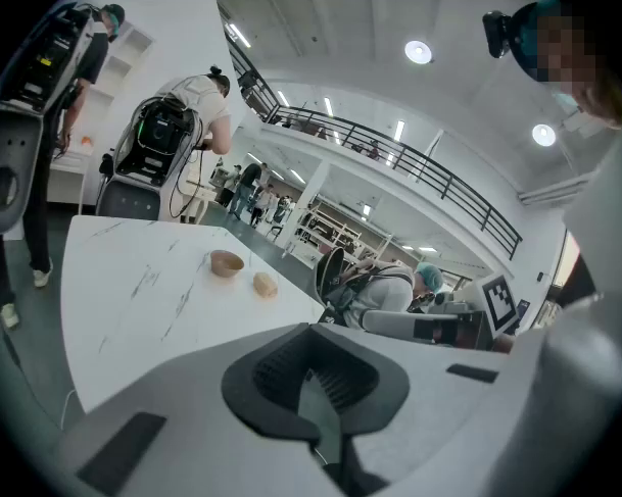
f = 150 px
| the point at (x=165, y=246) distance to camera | 0.38 m |
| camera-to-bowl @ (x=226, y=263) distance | 0.50 m |
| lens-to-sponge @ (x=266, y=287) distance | 0.48 m |
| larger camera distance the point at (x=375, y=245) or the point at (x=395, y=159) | the point at (x=375, y=245) |
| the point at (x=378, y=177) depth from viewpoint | 3.22 m |
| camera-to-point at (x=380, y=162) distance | 3.12 m |
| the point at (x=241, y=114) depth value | 1.91 m |
